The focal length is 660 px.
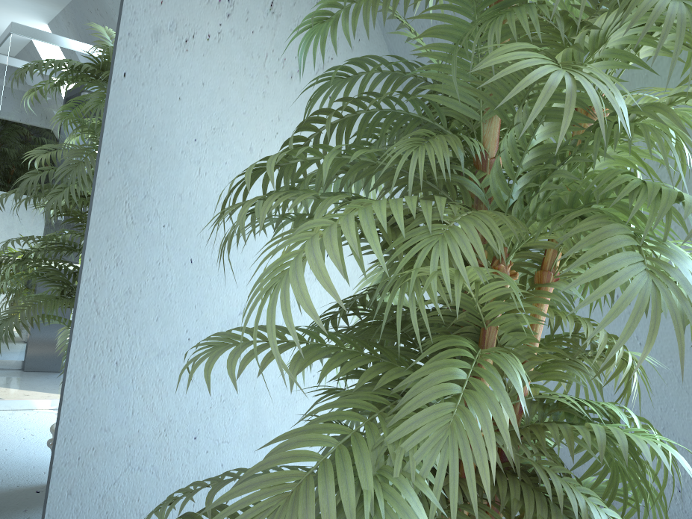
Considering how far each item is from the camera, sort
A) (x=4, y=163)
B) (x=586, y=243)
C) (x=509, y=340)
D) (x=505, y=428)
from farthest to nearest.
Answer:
(x=4, y=163), (x=509, y=340), (x=505, y=428), (x=586, y=243)

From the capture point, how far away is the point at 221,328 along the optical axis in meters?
1.96

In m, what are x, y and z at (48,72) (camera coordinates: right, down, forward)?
(-0.74, -0.46, 1.64)

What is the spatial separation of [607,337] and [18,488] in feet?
4.84

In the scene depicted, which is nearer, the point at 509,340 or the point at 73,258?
the point at 509,340

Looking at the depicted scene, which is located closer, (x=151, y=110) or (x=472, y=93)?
(x=472, y=93)

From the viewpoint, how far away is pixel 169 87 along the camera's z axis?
1.80 m

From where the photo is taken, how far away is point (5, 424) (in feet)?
5.47

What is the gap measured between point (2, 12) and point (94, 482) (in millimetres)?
1216

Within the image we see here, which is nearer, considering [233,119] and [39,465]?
[39,465]

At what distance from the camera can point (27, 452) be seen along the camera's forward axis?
1.70 metres

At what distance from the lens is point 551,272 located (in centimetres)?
103

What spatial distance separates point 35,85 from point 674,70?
1516 mm

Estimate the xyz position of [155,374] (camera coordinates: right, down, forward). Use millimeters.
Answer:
(-532, 321, 1857)

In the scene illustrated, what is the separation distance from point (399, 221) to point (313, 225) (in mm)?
98

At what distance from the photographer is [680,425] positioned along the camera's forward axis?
6.74 feet

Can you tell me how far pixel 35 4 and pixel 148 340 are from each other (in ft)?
2.96

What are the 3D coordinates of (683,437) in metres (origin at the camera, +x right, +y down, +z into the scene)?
(1.06, 0.56, 2.08)

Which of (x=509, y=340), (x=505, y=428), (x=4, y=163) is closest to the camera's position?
(x=505, y=428)

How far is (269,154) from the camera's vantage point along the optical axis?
199cm

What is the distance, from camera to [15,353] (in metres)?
1.66

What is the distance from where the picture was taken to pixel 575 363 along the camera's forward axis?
45.9 inches

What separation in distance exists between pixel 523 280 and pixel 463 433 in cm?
40
